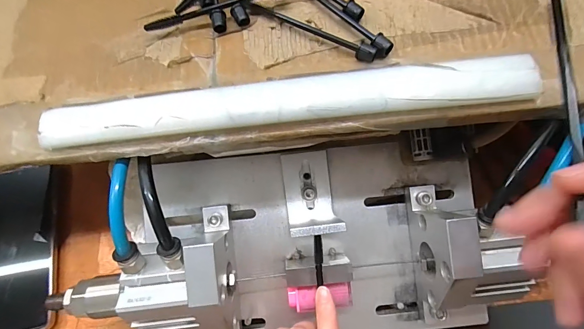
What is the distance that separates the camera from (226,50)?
217mm

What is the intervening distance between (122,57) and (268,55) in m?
0.100

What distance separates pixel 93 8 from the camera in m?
0.233

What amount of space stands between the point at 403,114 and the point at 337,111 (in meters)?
0.041

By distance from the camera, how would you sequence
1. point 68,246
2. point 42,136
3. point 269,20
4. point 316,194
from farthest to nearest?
point 68,246 → point 316,194 → point 269,20 → point 42,136

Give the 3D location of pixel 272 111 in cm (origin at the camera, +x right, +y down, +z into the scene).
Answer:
(-1.1, -3.0, 18.5)

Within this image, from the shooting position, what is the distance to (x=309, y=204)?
267mm

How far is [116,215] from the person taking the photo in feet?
0.642

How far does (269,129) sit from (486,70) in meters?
0.129

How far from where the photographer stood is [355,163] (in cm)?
27.3

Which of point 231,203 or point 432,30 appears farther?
point 231,203

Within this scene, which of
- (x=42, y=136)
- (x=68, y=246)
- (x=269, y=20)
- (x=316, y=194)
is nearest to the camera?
(x=42, y=136)

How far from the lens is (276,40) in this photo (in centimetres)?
21.8

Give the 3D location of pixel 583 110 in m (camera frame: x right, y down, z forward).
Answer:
(0.174, -0.032, 0.192)

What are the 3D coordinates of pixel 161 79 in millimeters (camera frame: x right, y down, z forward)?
(-86, -56, 213)

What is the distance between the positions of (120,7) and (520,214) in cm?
27.4

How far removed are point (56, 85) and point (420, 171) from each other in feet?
0.915

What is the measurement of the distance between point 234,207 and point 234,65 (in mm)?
116

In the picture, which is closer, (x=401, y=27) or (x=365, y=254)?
(x=401, y=27)

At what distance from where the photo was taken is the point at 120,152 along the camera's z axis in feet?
0.640

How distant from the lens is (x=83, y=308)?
0.726ft

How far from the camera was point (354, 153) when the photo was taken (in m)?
0.273

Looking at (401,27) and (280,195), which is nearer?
(401,27)
